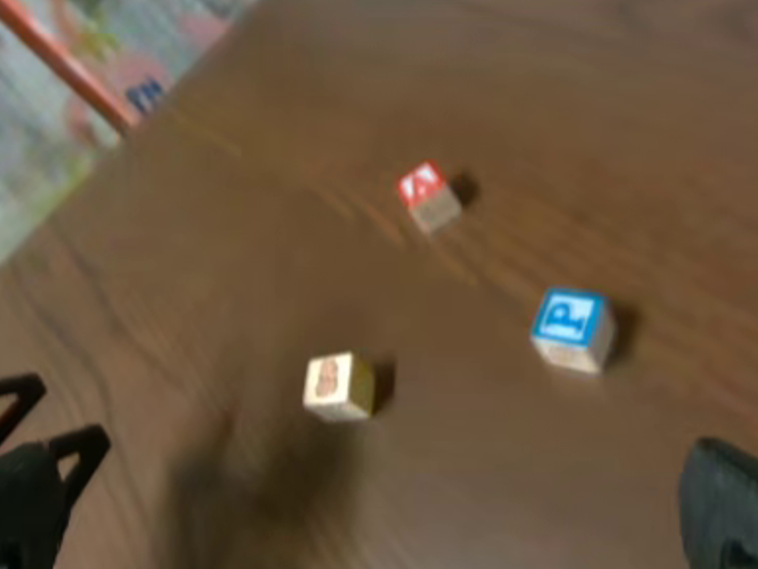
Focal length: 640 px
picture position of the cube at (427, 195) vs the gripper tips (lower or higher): higher
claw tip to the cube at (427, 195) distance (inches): 13.2
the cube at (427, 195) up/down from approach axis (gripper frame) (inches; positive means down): 2.6
